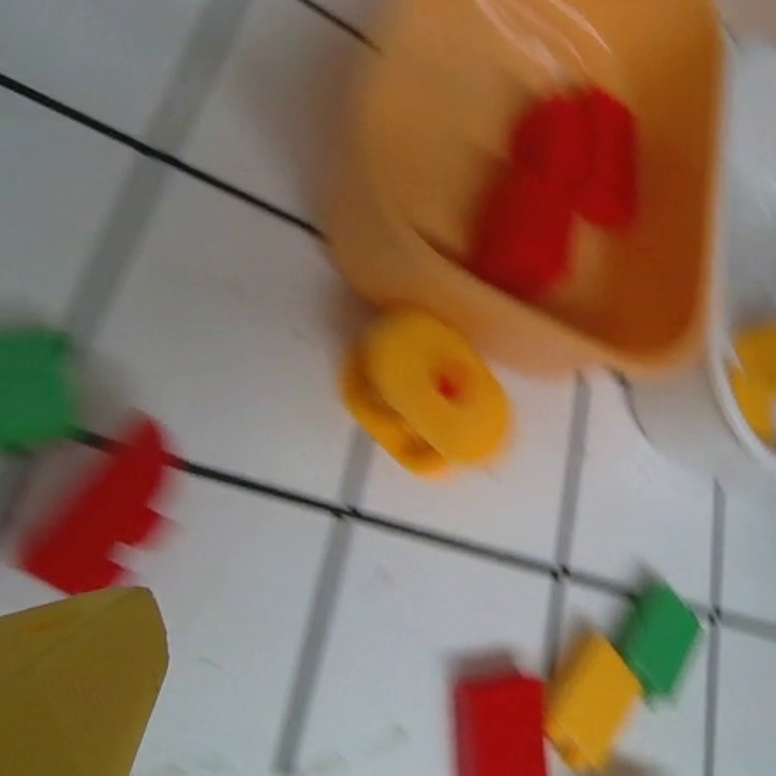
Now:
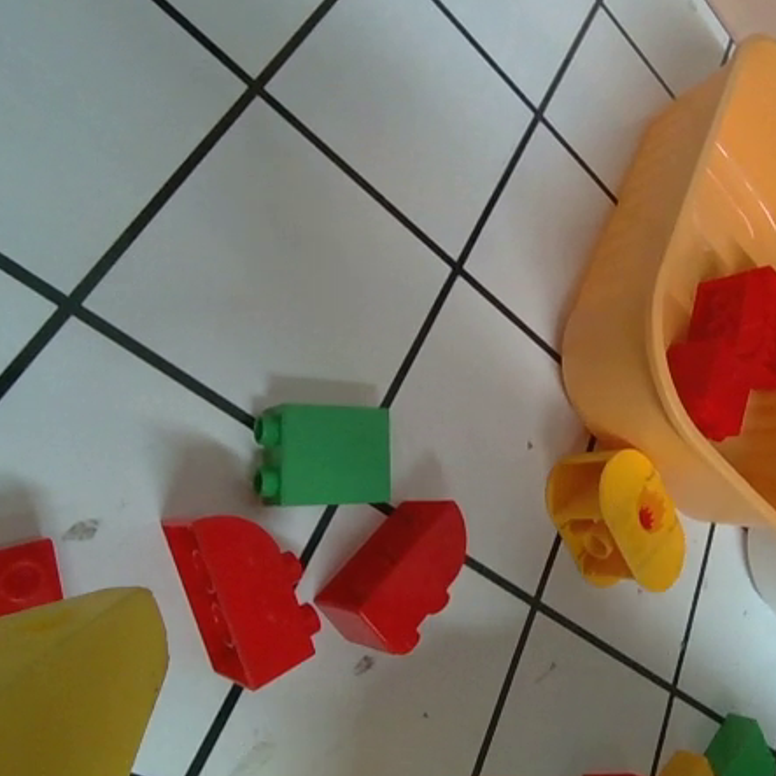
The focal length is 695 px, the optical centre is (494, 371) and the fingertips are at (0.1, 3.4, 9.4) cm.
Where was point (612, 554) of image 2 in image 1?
[418, 438]
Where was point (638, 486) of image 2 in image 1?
[428, 353]
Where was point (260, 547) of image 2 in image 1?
out of view
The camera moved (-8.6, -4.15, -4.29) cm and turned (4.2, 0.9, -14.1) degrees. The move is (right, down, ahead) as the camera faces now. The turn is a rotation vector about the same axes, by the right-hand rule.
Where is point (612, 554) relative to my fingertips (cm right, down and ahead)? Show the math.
Same point in image 1: (418, 438)
Lens distortion: small
Corrected for the turn = (418, 438) rotated by (-4.2, -0.9, 14.1) degrees = (386, 467)
Shift in x = 386 - 612 = -226 px
Pixels from centre = 386 - 494 = -108 px
Depth = (focal length · move right - pixels from centre · move ahead) / shift = (695 · (-8.6) - (-108) · (-4.29)) / (-226) = (-5977 - 463.32) / (-226) = -6440.32 / (-226) = 28.5 cm
Right of the camera = (x - centre x) · depth / focal length = (612 - 494) · 28.5 / 695 = 4.8 cm
Down from the camera = (y - centre y) · depth / focal length = (554 - 371) · 28.5 / 695 = 7.5 cm
From the fingertips = (right, down, depth) - fingertips = (4.8, 7.5, 28.5) - (0.1, 3.4, 9.4) = (4.7, 4.1, 19.1) cm
Between the fingers? no
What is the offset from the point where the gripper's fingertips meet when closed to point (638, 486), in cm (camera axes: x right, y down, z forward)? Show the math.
Same point in image 1: (428, 353)
Lens distortion: small
Corrected for the turn = (428, 353) rotated by (-4.2, -0.9, 14.1) degrees = (417, 387)
Shift in x = 417 - 638 = -221 px
Pixels from centre = 417 - 494 = -77 px
Depth = (focal length · move right - pixels from centre · move ahead) / shift = (695 · (-8.6) - (-77) · (-4.29)) / (-221) = (-5977 - 330.33) / (-221) = -6307.33 / (-221) = 28.5 cm
Right of the camera = (x - centre x) · depth / focal length = (638 - 494) · 28.5 / 695 = 5.9 cm
Down from the camera = (y - centre y) · depth / focal length = (486 - 371) · 28.5 / 695 = 4.7 cm
From the fingertips = (right, down, depth) - fingertips = (5.9, 4.7, 28.5) - (0.1, 3.4, 9.4) = (5.8, 1.3, 19.1) cm
Between the fingers? no
